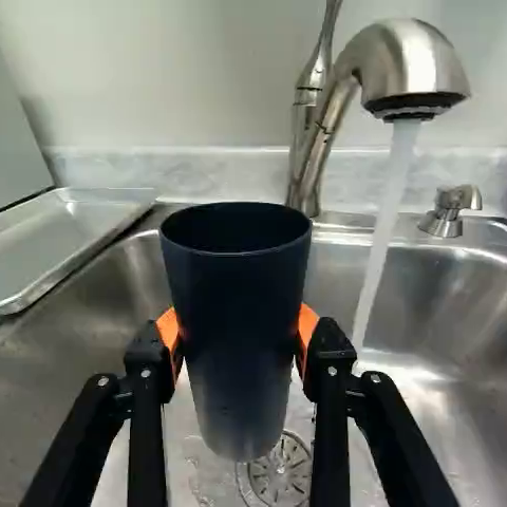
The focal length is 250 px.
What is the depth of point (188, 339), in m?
0.119
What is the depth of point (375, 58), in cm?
13.9
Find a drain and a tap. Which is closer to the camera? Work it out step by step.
Drain: pixel (273, 481), depth: about 30.9 cm
Tap: pixel (442, 222), depth: about 34.3 cm
Compare the depths: 30.9 < 34.3
Closer to the camera: drain
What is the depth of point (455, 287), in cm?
32.7
